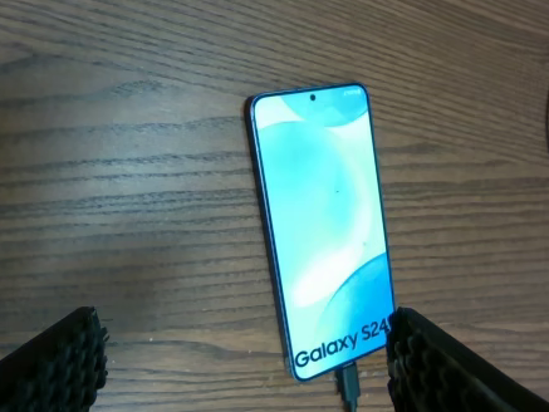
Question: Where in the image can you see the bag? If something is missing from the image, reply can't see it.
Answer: can't see it

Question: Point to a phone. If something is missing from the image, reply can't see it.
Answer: (320, 231)

